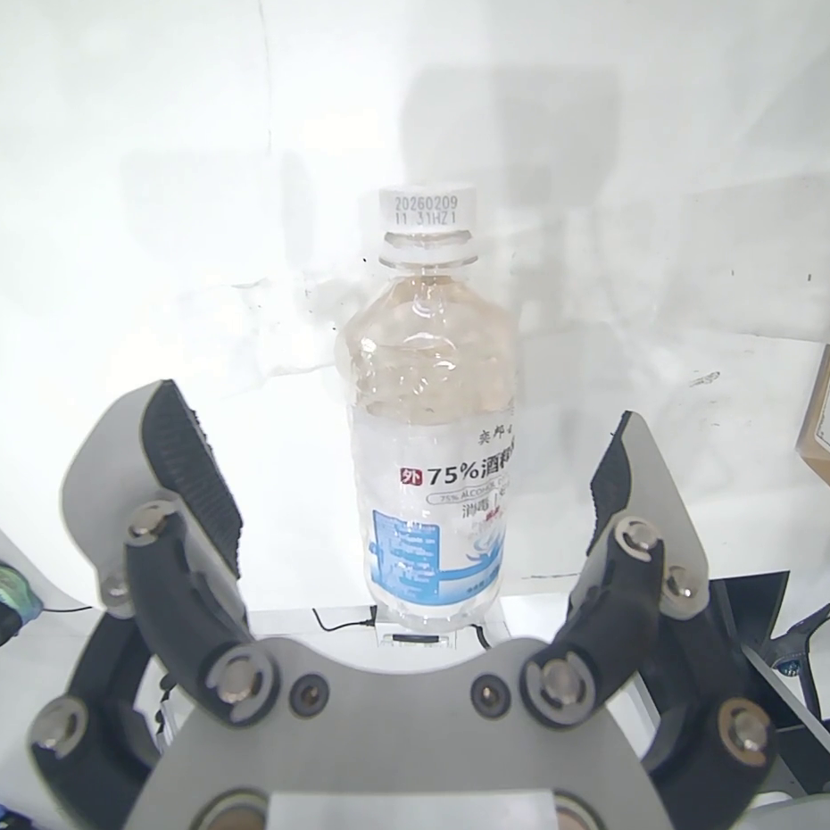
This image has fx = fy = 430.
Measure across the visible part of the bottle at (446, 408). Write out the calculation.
Real size: about 5.5 cm
Opposite edges: (349, 411), (513, 406)
Apparent size = sqrt((513 - 349)^2 + (411 - 406)^2) = 164 px
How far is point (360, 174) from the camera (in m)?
0.155
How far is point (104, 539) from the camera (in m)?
0.081
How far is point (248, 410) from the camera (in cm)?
21.4
